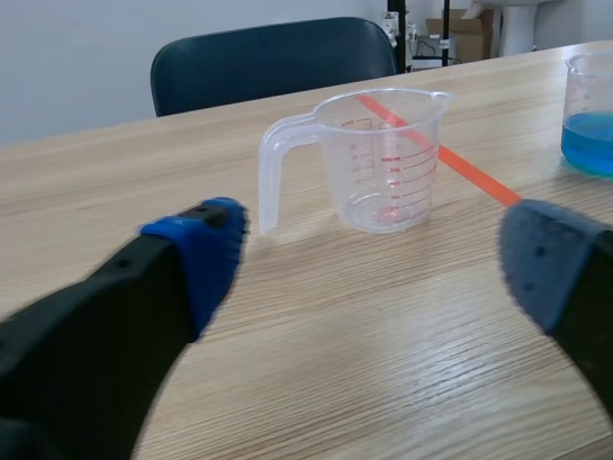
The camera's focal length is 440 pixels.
Q: Measure the spot at column 312, row 3 to the spot at column 97, row 71, straight line.
(a) 0.9 m
(b) 6.2 m
(c) 3.2 m
(d) 1.7 m
A: a
Q: Of the spot at column 98, row 12 and the spot at column 260, row 358, which lies nearer to the camera?
(a) the spot at column 260, row 358
(b) the spot at column 98, row 12
A: a
Q: Looking at this photo, what's the depth of the spot at column 312, row 3?
(a) 2.9 m
(b) 1.8 m
A: b
